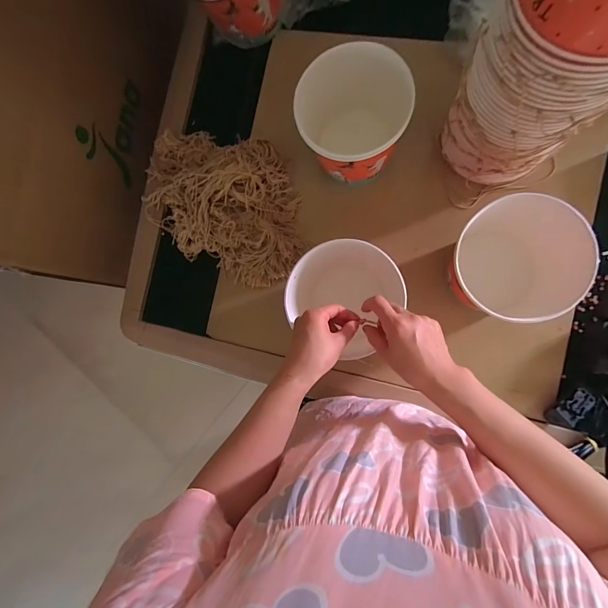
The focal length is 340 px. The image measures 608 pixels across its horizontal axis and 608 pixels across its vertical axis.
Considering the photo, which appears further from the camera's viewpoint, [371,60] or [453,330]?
[453,330]

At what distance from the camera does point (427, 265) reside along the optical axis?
1.912ft

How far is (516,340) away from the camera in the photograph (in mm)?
546

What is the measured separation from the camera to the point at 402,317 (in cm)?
38.8

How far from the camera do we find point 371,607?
19.7 cm

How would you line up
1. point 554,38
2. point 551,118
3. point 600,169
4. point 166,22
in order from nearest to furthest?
point 554,38
point 551,118
point 600,169
point 166,22

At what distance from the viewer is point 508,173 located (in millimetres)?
503

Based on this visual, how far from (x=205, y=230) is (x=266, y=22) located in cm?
38.6

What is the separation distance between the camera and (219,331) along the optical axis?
2.089ft

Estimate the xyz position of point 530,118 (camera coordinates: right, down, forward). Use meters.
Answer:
(0.251, -0.206, 0.377)

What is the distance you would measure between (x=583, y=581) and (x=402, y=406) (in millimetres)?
254

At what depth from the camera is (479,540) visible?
233mm

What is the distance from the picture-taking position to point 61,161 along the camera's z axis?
23.82 inches

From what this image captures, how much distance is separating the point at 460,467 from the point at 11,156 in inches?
28.78

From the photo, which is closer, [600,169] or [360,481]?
[360,481]

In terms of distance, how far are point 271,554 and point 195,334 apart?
1.814 ft

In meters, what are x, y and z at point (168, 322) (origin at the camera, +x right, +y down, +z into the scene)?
(-0.276, 0.038, 0.691)

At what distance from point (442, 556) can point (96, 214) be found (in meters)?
0.79

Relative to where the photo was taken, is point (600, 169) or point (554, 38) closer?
point (554, 38)

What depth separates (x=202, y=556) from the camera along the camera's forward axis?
0.27 m

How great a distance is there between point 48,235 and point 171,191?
23.0 centimetres

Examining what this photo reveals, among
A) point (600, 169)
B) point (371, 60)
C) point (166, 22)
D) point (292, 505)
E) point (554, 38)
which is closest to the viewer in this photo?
point (292, 505)

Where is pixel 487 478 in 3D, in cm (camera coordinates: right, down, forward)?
(16.9, 16.1, 31.3)
